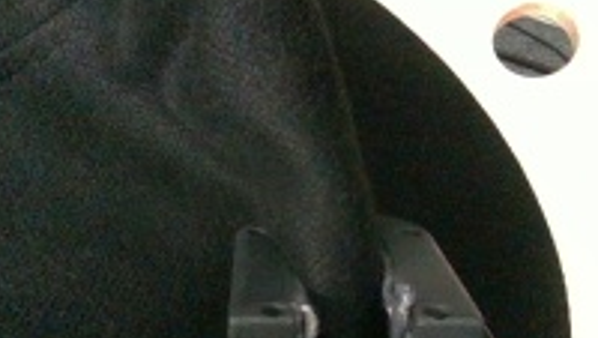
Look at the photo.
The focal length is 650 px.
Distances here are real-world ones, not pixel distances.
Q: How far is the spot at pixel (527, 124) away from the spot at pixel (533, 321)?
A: 26.2 centimeters
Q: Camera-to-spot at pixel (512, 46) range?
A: 41.2 centimeters
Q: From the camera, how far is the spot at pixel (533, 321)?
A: 15.5 centimeters
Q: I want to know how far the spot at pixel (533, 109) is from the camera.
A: 40.0 centimeters
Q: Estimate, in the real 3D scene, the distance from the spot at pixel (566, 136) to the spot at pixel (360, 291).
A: 33.7 centimeters
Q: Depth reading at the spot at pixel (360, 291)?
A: 9.1 centimeters
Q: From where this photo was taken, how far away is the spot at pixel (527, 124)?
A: 39.8 centimeters
